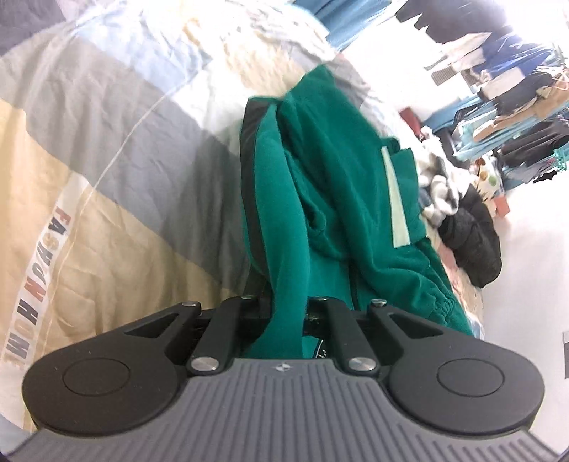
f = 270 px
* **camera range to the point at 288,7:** 73 centimeters
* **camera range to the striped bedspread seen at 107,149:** 22 centimeters
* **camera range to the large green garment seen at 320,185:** 40 centimeters
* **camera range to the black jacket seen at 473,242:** 80 centimeters
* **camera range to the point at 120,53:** 26 centimeters
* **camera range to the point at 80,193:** 19 centimeters
